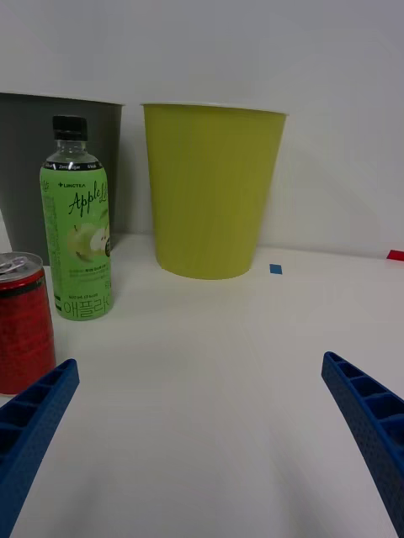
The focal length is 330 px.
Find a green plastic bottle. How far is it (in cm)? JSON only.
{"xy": [75, 193], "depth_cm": 30.4}
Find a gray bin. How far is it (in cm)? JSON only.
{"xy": [25, 129], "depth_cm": 39.9}
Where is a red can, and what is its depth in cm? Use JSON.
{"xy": [27, 346], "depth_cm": 24.4}
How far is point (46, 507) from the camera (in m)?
0.190
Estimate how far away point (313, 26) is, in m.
0.485
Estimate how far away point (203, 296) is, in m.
0.435
